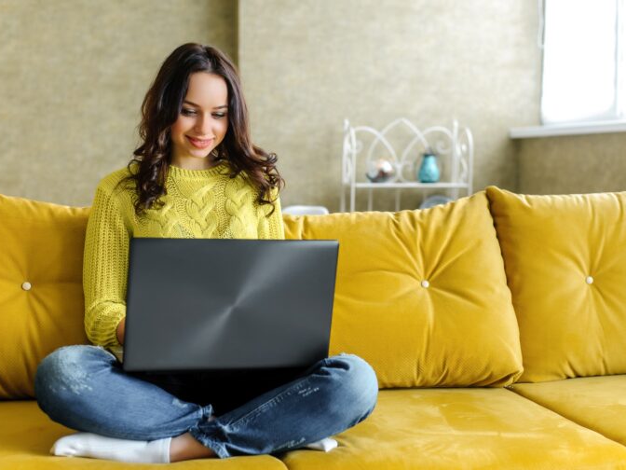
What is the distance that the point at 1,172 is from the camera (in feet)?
14.1

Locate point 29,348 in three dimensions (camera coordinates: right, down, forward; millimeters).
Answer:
(-568, 226, 1584)

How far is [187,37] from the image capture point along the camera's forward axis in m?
4.42

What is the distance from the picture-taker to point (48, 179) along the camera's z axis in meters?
4.32

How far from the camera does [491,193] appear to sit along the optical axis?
75.8 inches

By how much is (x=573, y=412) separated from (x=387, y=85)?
294cm

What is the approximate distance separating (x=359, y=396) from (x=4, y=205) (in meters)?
0.85

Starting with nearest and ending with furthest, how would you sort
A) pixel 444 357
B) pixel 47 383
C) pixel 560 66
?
pixel 47 383
pixel 444 357
pixel 560 66

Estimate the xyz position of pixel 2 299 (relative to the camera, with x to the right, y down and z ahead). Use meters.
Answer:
(-0.63, 0.13, 1.60)

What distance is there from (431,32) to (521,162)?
87 centimetres

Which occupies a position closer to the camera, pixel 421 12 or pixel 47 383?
pixel 47 383

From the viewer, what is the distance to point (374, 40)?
4267mm

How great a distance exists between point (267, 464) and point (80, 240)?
2.23 ft

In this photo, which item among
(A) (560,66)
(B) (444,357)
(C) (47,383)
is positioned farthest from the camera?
(A) (560,66)

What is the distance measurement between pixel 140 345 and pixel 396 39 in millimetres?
3341

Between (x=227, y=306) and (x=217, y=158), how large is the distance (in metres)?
0.59

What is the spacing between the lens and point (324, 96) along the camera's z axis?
4.25 m

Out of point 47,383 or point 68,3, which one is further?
point 68,3

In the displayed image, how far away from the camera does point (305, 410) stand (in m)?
1.36

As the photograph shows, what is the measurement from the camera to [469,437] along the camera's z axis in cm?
140

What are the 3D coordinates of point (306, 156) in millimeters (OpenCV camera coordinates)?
(-33, -423, 4273)

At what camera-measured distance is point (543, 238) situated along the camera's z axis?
1.86 m

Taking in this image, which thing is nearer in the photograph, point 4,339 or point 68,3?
point 4,339
